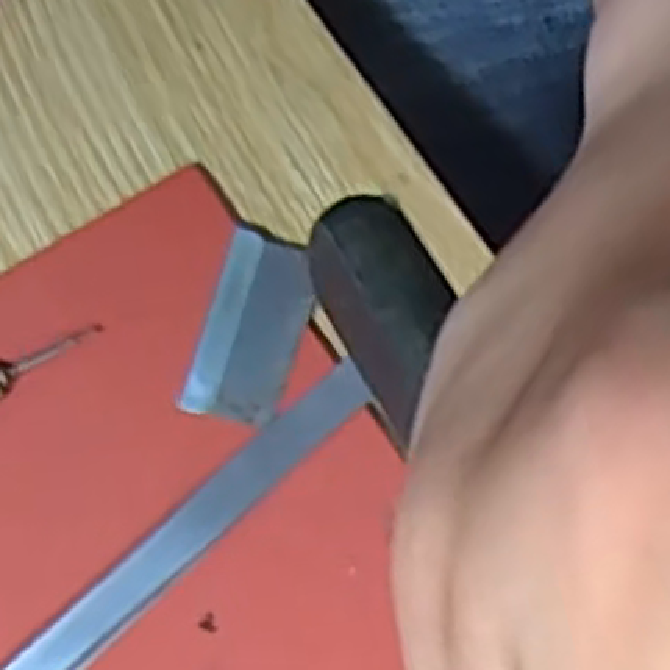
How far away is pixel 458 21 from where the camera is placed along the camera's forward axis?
14.58 inches

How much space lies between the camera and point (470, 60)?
37.6cm

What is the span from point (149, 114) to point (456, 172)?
15.0 centimetres

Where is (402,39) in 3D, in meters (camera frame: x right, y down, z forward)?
(0.019, -0.087, 0.369)

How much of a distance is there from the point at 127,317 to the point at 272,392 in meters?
0.033

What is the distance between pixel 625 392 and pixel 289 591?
6.34 inches

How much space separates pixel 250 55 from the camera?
0.270m

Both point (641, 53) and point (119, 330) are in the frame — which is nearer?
point (641, 53)

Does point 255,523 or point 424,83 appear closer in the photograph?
point 255,523

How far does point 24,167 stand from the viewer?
0.850 ft

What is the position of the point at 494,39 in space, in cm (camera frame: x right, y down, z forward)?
(4.7, -8.7, 37.5)

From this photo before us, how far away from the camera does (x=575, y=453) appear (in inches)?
3.01

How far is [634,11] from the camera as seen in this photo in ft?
0.460

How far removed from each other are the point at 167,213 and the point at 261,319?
0.105 ft

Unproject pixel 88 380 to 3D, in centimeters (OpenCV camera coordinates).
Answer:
(-4.8, 0.9, 23.7)

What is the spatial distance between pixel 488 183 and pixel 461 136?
1.8cm

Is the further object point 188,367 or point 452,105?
point 452,105

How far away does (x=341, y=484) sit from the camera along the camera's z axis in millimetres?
232

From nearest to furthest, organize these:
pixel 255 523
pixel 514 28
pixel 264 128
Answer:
pixel 255 523, pixel 264 128, pixel 514 28

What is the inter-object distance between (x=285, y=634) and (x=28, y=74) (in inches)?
5.19

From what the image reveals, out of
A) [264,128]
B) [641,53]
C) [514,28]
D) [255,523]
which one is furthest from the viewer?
[514,28]

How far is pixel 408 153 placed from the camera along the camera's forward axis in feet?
0.878

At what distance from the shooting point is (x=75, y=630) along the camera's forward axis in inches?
8.55
